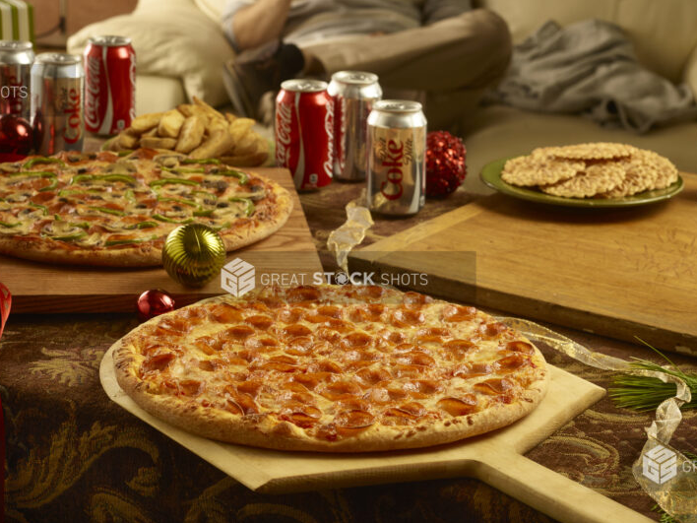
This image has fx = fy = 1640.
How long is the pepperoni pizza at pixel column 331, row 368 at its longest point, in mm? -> 390 mm, roughly.
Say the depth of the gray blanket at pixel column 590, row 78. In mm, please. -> Roughly 3193 mm from the viewpoint.
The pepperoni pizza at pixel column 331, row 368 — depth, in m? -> The depth is 1.509 m.
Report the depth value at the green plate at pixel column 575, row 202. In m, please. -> The green plate at pixel column 575, row 202 sits about 1.863 m away.
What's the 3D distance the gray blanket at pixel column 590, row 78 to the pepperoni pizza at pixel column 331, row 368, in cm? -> Estimated: 181.5 cm.
